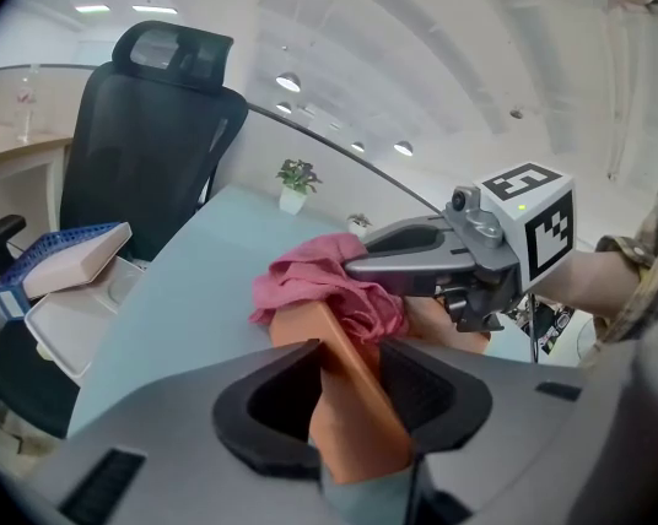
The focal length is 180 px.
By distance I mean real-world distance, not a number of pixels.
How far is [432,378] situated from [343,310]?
0.250 feet

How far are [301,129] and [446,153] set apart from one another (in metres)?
4.943

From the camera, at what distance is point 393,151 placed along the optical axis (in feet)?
15.890

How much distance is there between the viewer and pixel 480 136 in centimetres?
283.0

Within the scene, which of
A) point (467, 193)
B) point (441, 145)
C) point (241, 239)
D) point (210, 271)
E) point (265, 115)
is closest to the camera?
point (467, 193)

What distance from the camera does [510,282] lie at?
0.102 metres

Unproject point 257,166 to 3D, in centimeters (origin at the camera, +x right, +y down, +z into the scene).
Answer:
(-23.9, -30.7, 53.9)

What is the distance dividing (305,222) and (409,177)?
5363 mm

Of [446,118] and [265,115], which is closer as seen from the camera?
[265,115]

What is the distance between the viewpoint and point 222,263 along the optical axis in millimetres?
233

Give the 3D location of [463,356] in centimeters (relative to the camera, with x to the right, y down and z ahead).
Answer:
(6.2, 4.6, 7.1)

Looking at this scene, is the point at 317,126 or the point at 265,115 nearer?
the point at 265,115

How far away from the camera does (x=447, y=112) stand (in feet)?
9.135

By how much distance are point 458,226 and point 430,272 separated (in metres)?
0.060

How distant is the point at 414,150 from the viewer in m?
4.487

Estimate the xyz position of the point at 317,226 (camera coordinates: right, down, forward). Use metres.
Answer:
(-0.034, -0.104, 0.524)

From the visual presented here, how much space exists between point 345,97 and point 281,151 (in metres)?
5.106

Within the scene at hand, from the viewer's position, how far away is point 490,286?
0.383ft

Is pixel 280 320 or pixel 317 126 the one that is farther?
pixel 317 126

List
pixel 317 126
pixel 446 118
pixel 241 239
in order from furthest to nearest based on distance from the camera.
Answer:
1. pixel 317 126
2. pixel 446 118
3. pixel 241 239

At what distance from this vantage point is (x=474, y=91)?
1.897m

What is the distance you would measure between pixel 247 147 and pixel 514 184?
645 mm

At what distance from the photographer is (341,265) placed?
0.148m
